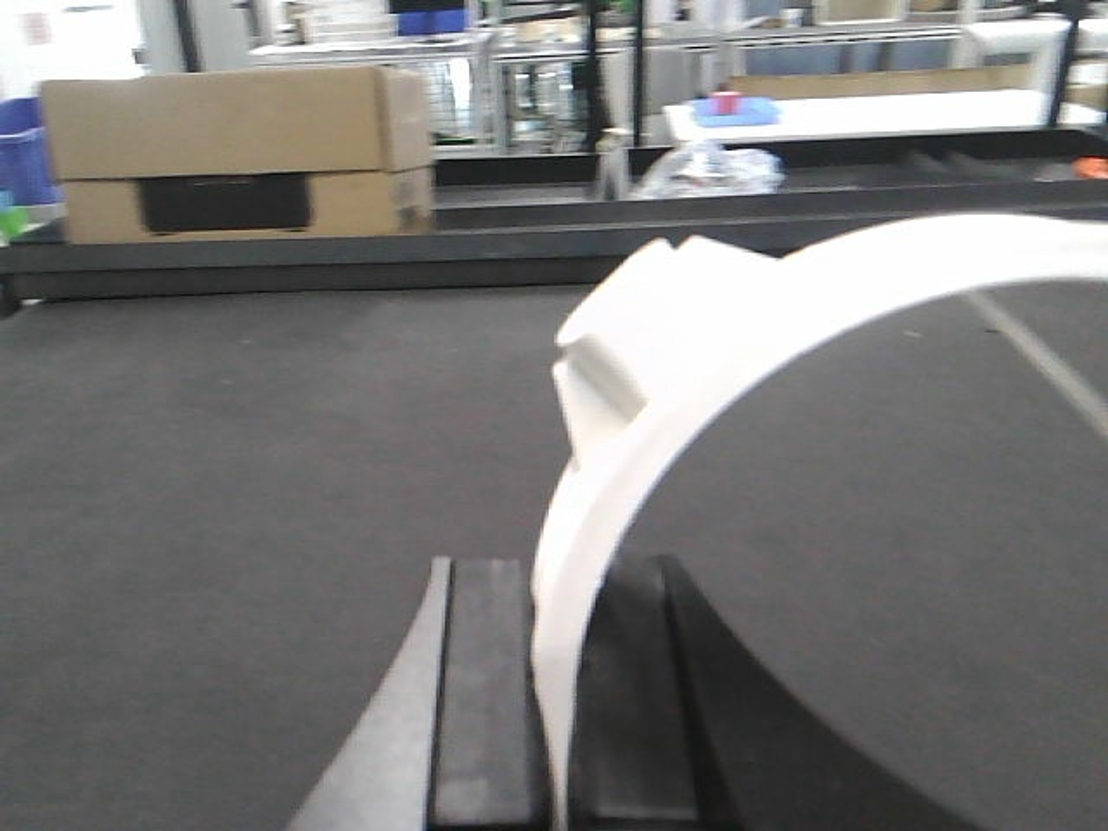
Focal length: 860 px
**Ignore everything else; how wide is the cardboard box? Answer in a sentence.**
The breadth of the cardboard box is about 20.4 centimetres.

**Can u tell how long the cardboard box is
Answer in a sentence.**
Judging from the image, the cardboard box is about 47.7 centimetres long.

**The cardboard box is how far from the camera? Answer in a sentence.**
The image puts the cardboard box at a depth of 108.4 centimetres.

